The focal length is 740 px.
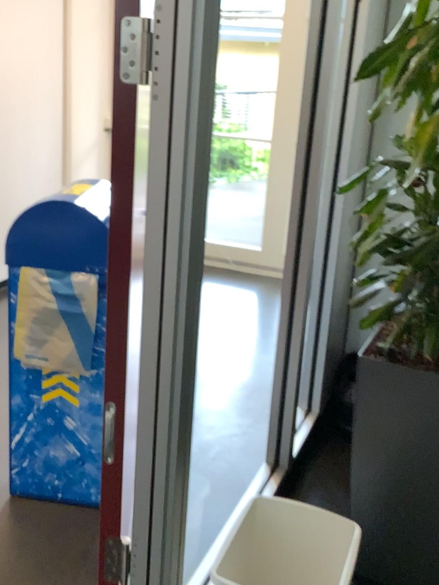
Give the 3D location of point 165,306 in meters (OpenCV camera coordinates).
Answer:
(-0.11, 0.03, 1.50)

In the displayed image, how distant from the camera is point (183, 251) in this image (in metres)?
1.44

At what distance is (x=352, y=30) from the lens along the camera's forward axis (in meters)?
2.71

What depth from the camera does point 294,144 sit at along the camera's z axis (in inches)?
95.4

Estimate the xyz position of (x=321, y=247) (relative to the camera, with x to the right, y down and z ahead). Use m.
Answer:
(0.35, -0.15, 2.54)

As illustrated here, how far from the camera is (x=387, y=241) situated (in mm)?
2071

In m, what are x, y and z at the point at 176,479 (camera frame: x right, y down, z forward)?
(-0.10, 0.41, 1.67)

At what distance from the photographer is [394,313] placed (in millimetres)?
2096

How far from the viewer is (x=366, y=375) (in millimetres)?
2156

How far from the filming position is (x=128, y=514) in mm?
1682

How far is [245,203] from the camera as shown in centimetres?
256

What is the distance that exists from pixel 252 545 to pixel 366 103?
62.7 inches

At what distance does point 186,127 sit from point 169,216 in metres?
0.18

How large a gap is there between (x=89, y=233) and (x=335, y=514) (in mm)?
1131

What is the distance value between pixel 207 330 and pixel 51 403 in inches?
30.5

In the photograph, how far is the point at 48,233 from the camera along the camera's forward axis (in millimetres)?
2300

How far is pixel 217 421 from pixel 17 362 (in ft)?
3.15

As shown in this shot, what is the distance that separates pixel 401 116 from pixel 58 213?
1186 mm
